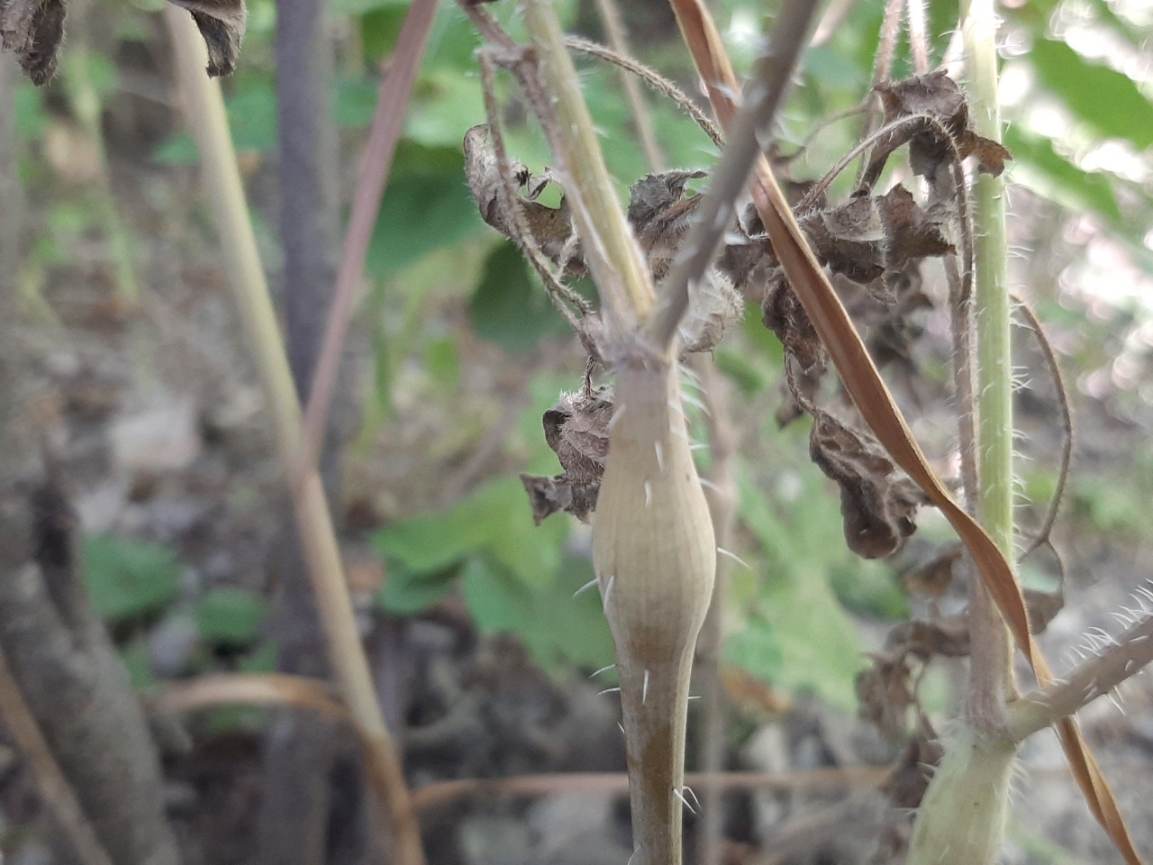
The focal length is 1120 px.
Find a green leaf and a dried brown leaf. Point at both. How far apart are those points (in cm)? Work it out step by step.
Green leaf: at (542, 614), depth ≈ 21.0 cm
Dried brown leaf: at (864, 488), depth ≈ 9.1 cm
Gap in the image plane ≈ 4.2 cm
Depth gap = 21.0 − 9.1 = 11.9 cm
Distance = √(gap in the image plane² + depth gap²) = √(4.2² + 11.9²) = 12.6 cm
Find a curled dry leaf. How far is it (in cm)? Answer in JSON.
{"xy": [929, 132], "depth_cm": 8.4}
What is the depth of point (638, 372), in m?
0.070
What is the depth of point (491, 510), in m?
0.212
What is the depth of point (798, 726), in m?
0.254
